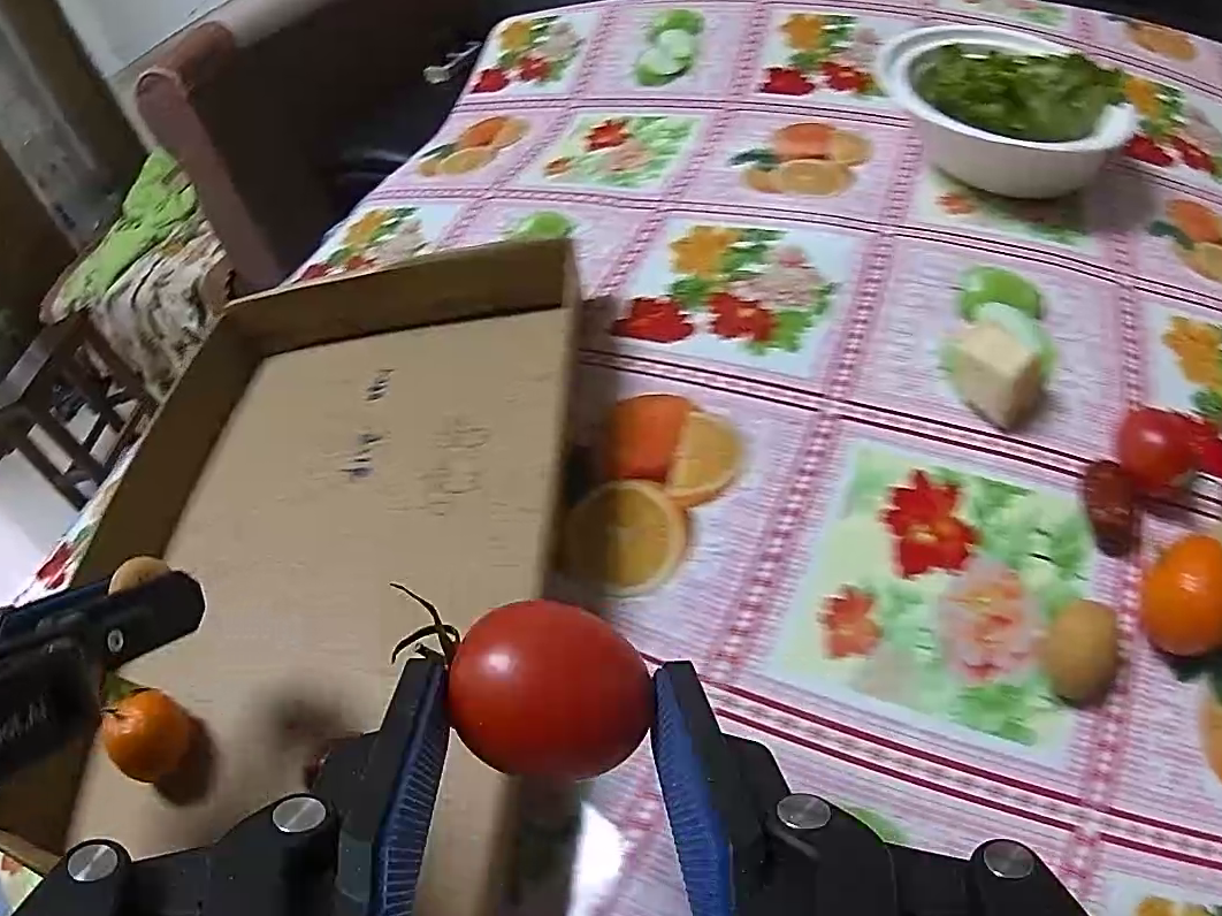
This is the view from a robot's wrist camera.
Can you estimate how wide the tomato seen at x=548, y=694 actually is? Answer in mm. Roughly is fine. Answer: Around 33 mm
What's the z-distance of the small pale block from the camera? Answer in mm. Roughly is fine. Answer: Around 207 mm
